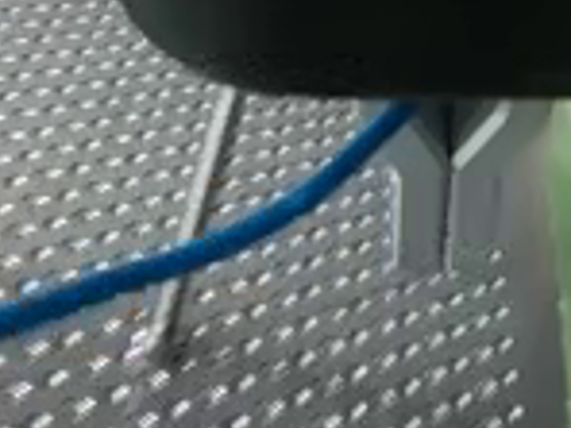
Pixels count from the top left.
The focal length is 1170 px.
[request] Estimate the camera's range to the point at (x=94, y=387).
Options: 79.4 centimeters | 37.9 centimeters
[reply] 37.9 centimeters
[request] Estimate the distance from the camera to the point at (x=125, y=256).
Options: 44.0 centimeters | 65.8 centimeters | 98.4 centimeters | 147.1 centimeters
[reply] 44.0 centimeters
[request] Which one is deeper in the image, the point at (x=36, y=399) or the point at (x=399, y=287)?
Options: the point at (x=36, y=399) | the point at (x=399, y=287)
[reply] the point at (x=399, y=287)
